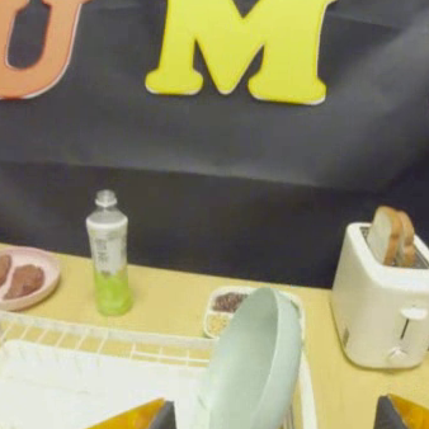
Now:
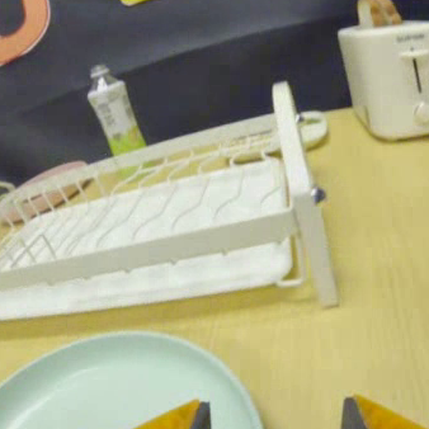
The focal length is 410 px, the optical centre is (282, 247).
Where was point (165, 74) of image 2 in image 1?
[159, 188]
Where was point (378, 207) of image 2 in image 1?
out of view
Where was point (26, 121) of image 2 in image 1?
[3, 172]
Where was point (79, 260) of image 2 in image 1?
out of view
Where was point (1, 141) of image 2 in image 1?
out of view
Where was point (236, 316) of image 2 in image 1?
out of view
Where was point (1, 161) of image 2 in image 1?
out of view
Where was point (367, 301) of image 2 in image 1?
out of view
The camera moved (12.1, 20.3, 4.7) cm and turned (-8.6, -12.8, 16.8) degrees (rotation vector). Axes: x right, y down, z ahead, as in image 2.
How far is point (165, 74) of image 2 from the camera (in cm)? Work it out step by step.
In image 1: (159, 188)
Lens distortion: too large to triangulate
Estimated depth ≈ 74.7 cm
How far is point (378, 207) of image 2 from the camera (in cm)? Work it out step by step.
In image 1: out of view, so can't triangulate
Estimated depth ≈ 35.7 cm
